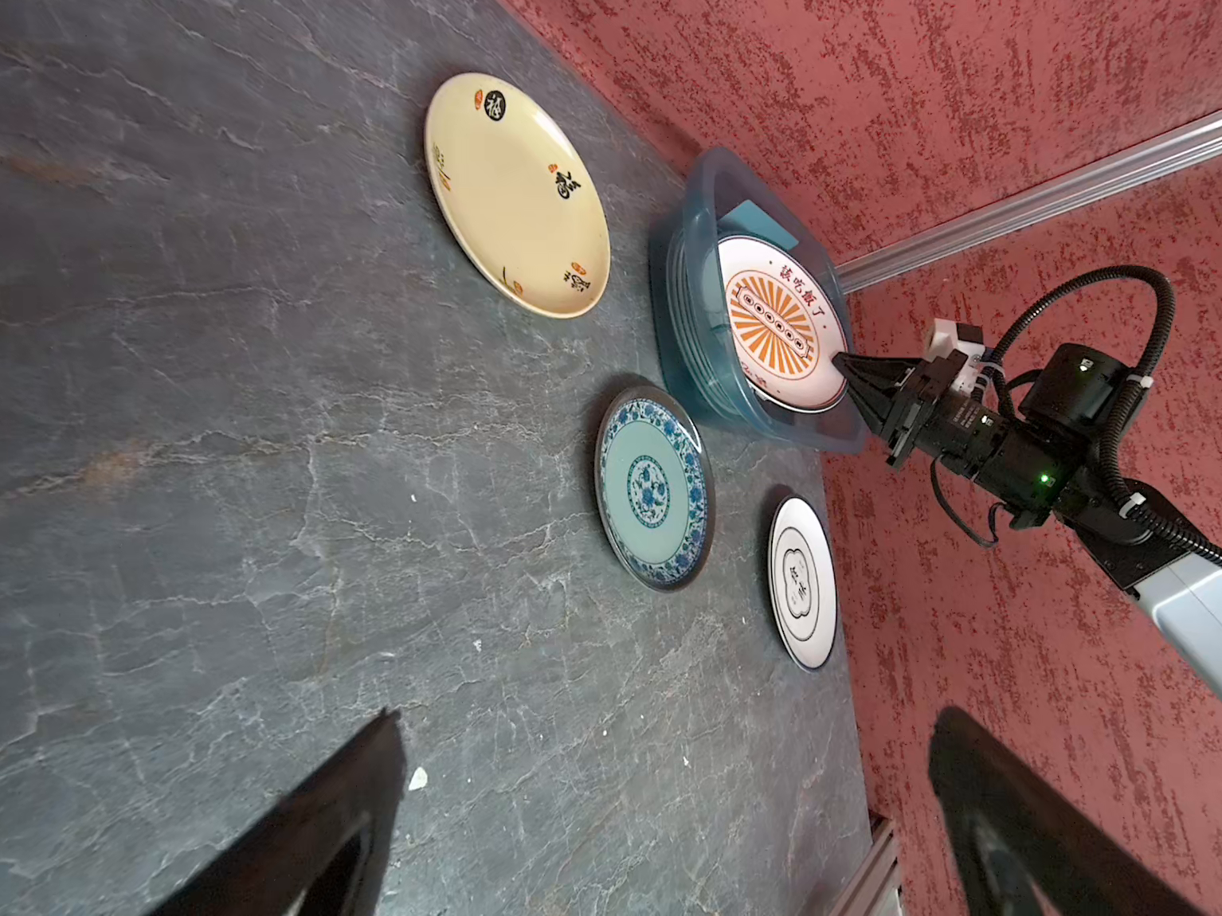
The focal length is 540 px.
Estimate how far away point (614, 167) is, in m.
0.48
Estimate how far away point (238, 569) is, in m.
0.21
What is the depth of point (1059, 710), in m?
0.64
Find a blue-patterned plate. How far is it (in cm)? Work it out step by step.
Pixel: (650, 452)
Edges: (653, 387), (653, 587)
Size in pixels = 587 − 387 = 200 px
Physical size ≈ 14.8 cm
Distance = focal length × physical size ÷ size in pixels = 540 × 14.8 ÷ 200 = 40.0 cm
